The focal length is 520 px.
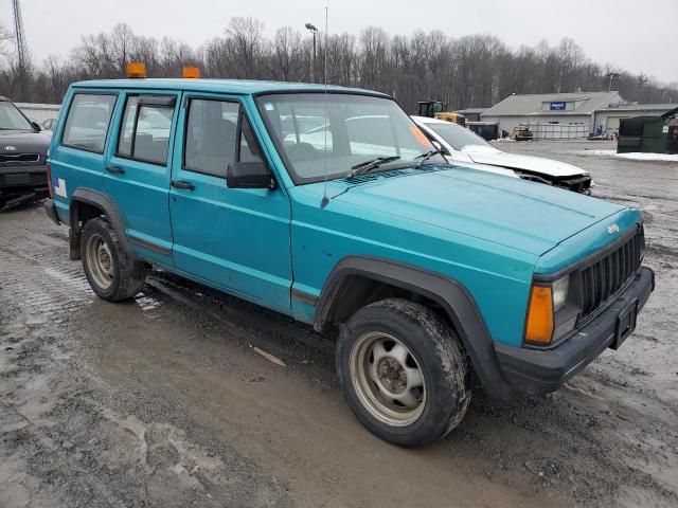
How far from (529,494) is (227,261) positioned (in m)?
2.38

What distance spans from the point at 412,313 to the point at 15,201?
9046mm

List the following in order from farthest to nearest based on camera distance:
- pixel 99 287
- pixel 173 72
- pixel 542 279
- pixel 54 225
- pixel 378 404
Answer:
1. pixel 173 72
2. pixel 54 225
3. pixel 99 287
4. pixel 378 404
5. pixel 542 279

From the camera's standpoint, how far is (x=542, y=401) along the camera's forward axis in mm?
3488

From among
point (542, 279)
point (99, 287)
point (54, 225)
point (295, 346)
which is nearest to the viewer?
point (542, 279)

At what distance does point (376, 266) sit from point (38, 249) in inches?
234

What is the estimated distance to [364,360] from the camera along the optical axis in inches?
125

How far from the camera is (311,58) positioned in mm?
3951

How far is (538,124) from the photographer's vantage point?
62125 millimetres

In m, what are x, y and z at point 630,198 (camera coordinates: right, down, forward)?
(6.48, -1.23, 11.65)

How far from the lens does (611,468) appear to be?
2.84m

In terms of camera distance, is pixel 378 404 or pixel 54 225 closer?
pixel 378 404

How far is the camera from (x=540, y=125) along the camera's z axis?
6197 centimetres

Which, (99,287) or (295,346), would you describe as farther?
(99,287)

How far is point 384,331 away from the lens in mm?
2926

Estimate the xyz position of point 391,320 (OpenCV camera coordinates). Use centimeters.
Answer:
(29, 36, 287)

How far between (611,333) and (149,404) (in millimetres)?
2809

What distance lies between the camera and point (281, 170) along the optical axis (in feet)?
10.9

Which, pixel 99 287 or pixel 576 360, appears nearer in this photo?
pixel 576 360

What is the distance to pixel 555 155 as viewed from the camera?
27172 millimetres

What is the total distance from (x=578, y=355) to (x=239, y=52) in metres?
24.1

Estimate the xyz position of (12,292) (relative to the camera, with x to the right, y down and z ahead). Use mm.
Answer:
(-3363, 398, 5398)

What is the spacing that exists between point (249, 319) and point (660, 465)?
10.6ft
